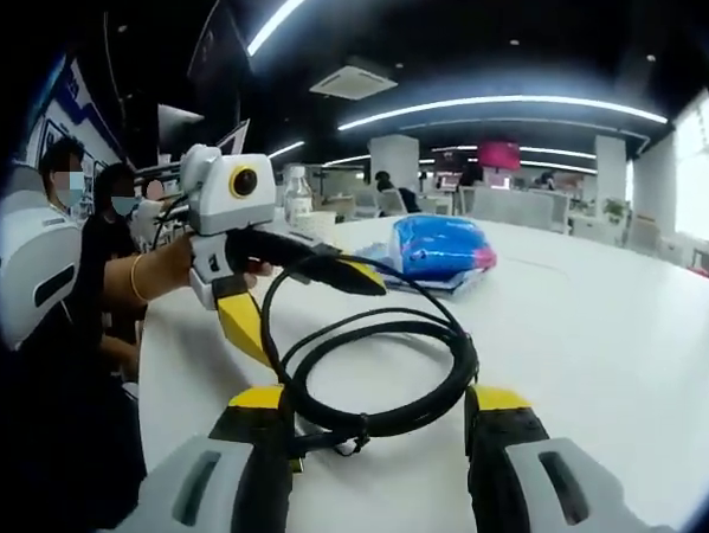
the point at 335,181 camera distance: 193in.
the point at 401,360 camera distance: 7in.
the point at 442,331 camera distance: 8in.
